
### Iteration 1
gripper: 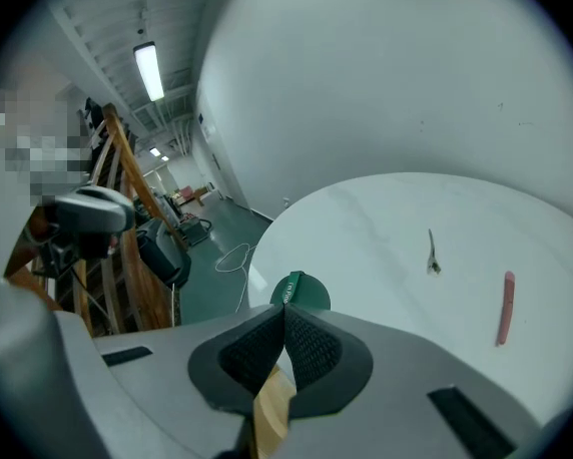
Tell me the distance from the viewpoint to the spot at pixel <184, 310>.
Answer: 1.13 m
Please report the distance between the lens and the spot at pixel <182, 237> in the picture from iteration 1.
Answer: 2.14 m
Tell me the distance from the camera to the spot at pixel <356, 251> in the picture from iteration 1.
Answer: 0.22 m

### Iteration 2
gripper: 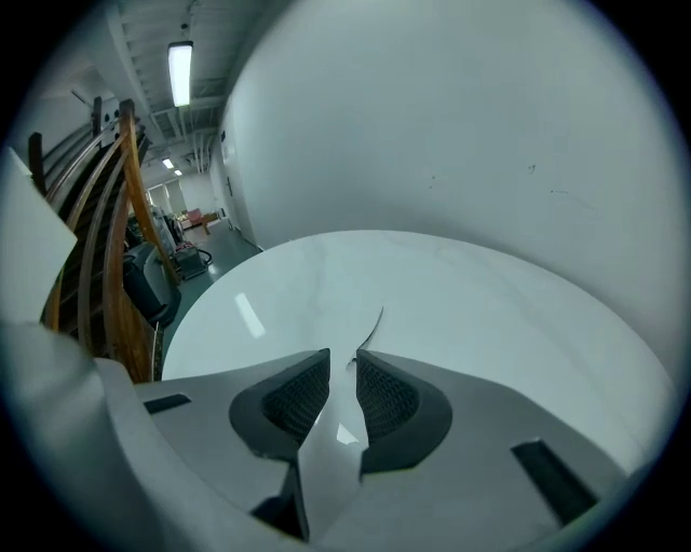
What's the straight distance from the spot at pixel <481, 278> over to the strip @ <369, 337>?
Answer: 0.24 m
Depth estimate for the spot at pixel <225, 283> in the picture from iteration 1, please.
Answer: 1.32 m
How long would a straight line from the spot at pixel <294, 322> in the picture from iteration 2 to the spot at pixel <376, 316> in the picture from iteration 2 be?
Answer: 0.10 m
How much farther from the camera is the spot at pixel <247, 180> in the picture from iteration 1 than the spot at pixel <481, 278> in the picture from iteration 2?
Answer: 1.69 m
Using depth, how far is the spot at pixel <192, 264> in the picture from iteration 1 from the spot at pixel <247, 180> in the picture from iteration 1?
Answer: 1.31 m
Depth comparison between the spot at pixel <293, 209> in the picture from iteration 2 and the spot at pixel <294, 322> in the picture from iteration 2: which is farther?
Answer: the spot at pixel <293, 209> in the picture from iteration 2
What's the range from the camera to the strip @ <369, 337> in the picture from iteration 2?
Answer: 0.18 m
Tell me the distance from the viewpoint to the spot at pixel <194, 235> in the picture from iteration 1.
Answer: 2.14 m
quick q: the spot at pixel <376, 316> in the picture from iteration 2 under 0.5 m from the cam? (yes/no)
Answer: yes
